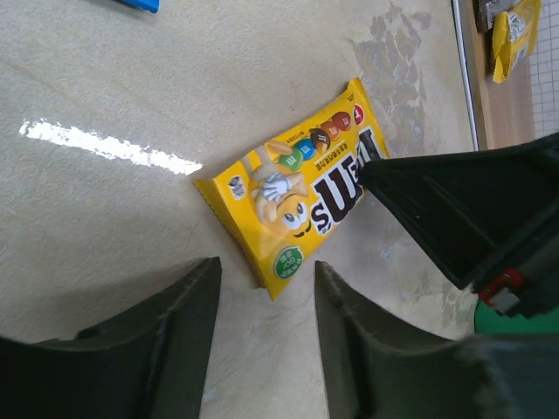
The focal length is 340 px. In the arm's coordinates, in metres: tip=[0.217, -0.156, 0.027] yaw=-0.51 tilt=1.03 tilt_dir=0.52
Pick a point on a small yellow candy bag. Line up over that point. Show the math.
Small yellow candy bag: pixel (284, 196)
Spot straight below the gripper: (261, 267)
Gap right in the picture ≈ 0.011 m
Gap up in the picture ≈ 0.031 m
Picture right, in the arm's axes = (cos(yaw), sin(yaw)) = (cos(-0.51), sin(-0.51)) = (0.873, -0.488)
Picture up, in the arm's axes = (-sin(yaw), cos(yaw)) = (0.488, 0.873)
Move = gap right * picture right + gap up * picture up = 0.011 * (0.873, -0.488) + 0.031 * (0.488, 0.873) = (0.025, 0.022) m
New position = tip + move = (0.217, -0.156) + (0.025, 0.022) = (0.242, -0.134) m
Length of the move = sqrt(0.025^2 + 0.022^2) = 0.033 m
Lined up to begin with (within 0.02 m)? 0.033 >= 0.02, so no
